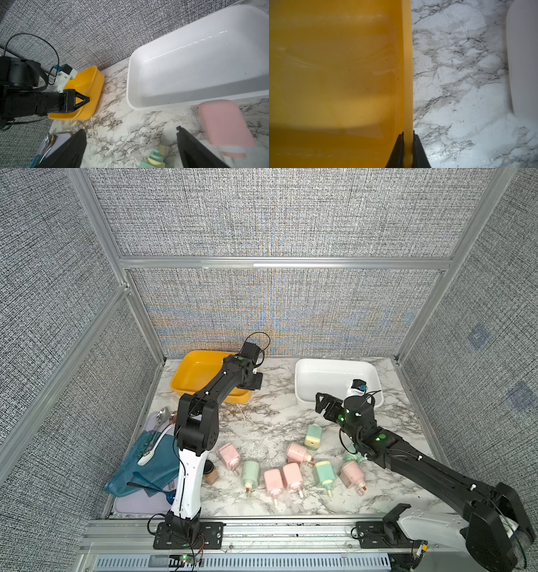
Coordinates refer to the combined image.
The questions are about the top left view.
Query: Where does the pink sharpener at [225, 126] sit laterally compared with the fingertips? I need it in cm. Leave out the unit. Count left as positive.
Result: -15.1
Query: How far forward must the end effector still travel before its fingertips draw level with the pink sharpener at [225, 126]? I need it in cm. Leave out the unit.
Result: 4.3
